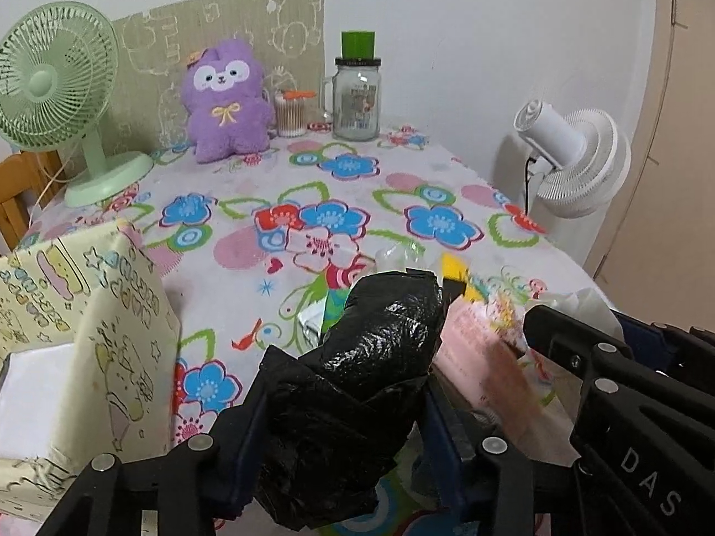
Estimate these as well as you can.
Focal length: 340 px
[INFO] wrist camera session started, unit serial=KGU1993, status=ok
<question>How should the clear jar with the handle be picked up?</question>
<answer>Gently, keeping it upright</answer>
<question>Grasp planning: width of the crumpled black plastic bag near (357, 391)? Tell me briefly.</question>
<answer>Something like 5.4 cm.</answer>
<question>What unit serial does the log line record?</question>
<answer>KGU1993</answer>
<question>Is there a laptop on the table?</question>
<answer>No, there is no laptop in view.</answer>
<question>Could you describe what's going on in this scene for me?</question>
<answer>A table with a colourful floral cover holds a purple plush toy, a green fan, a glass jar with a handle and a cartoon-print box. In the foreground, black gripper jaws are positioned around a crumpled black plastic bundle. A white fan stands near the wall on the right.</answer>
